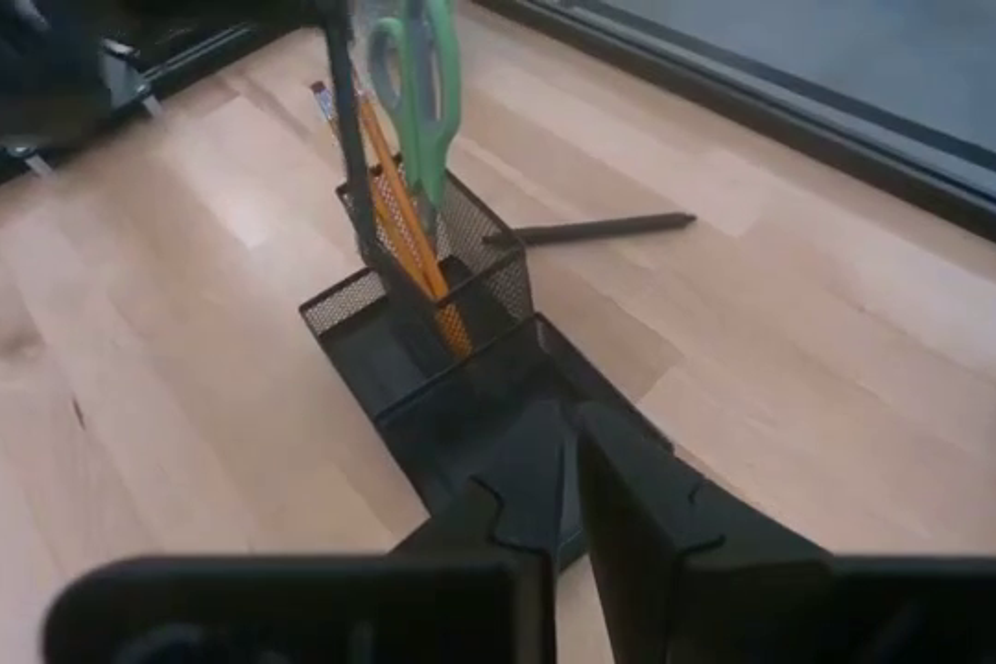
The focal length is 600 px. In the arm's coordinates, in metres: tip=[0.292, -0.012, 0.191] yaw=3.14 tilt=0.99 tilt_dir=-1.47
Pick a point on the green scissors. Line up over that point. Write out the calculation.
Green scissors: at (417, 83)
Where the gripper would land: (612, 626)
Error right in the image: about -0.075 m
Error up in the image: about 0.233 m
Image right, in the arm's axes = (cos(yaw), sin(yaw)) = (cos(3.14), sin(3.14)) = (-1.000, 0.002)
Image up, in the arm's axes = (-sin(yaw), cos(yaw)) = (-0.002, -1.000)
Move = error right * image right + error up * image up = -0.075 * (-1.000, 0.002) + 0.233 * (-0.002, -1.000) = (0.075, -0.233) m
Goal = tip + move = (0.292, -0.012) + (0.075, -0.233) = (0.367, -0.245) m
Length of the move = sqrt(0.075^2 + (-0.233)^2) = 0.245 m
Lined up already (within 0.02 m)? 0.245 >= 0.02, so no
